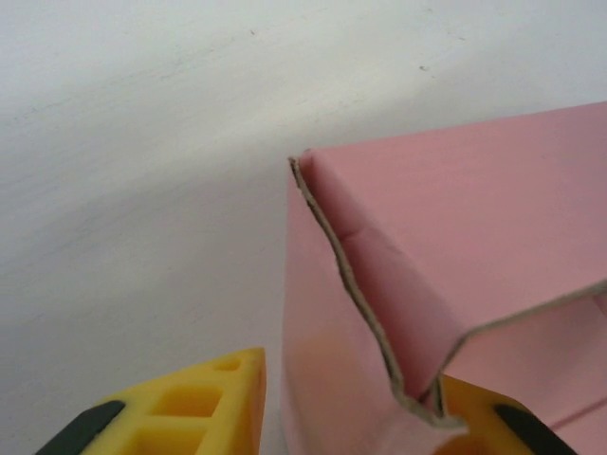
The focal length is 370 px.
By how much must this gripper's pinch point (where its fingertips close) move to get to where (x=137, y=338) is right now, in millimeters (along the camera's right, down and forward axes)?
(-57, 3, 31)

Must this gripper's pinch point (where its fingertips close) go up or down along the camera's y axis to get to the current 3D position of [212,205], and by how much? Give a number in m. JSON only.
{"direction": "up", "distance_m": 0.043}

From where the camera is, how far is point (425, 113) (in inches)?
7.59

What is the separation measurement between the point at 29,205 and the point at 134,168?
39 mm

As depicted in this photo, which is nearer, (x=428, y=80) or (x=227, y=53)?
(x=227, y=53)

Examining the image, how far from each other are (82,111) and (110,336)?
0.095m

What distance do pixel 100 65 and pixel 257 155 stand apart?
8.2 centimetres

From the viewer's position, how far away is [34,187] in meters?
0.138

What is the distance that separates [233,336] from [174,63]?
0.421 feet

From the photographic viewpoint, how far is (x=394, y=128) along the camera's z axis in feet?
0.604

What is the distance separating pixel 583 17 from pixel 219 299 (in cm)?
31.4

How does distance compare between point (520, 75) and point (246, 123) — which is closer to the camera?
point (246, 123)

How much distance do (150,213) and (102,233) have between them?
0.059 feet

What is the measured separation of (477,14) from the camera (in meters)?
0.237

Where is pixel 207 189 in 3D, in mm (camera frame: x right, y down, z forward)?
(-38, -16, 151)

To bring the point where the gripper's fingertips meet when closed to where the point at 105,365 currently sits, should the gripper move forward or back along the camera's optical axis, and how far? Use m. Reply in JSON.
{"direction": "forward", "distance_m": 0.027}

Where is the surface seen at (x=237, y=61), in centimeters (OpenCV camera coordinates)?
(-3.1, -8.2, 18.2)

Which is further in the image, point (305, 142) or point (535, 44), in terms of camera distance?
point (535, 44)

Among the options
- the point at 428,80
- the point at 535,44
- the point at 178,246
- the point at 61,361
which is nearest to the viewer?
the point at 61,361

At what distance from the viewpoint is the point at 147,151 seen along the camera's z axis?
15.3 centimetres

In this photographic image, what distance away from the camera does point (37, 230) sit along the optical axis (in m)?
0.132

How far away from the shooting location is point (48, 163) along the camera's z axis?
14.3cm

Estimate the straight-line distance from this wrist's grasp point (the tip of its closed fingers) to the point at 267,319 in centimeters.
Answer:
4.4

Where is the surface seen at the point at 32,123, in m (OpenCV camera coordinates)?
(-0.108, -0.042, 0.148)

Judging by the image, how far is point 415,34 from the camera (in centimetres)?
21.7

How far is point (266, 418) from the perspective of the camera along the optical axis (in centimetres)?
12.3

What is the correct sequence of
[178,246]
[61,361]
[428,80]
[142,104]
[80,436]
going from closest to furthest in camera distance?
[80,436] → [61,361] → [178,246] → [142,104] → [428,80]
